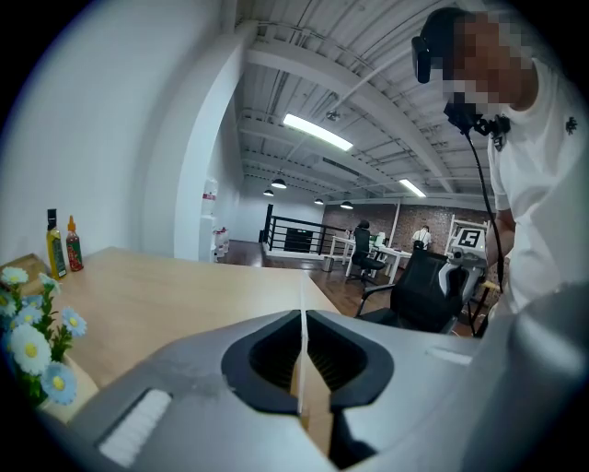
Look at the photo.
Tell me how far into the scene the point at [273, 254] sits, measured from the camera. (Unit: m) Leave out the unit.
3.105

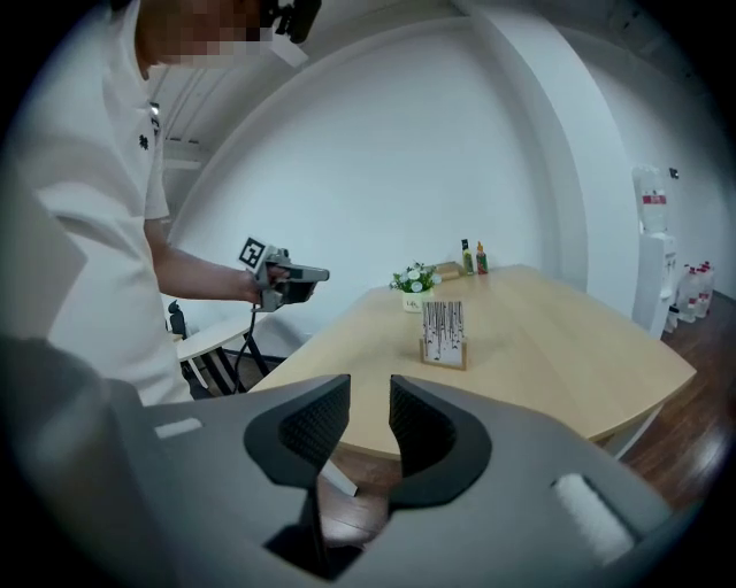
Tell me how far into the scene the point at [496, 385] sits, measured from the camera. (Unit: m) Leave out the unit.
0.237

